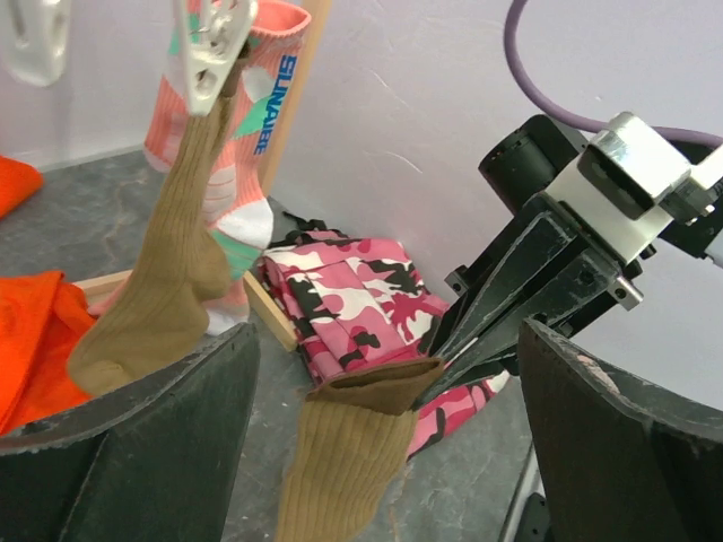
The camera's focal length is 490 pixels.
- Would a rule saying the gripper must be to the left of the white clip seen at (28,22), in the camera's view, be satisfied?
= no
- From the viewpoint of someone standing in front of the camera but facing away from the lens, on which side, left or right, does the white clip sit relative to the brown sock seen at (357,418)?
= left
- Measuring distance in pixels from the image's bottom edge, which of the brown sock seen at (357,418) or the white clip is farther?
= the white clip
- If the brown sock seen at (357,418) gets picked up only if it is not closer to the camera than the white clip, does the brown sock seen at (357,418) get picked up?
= yes
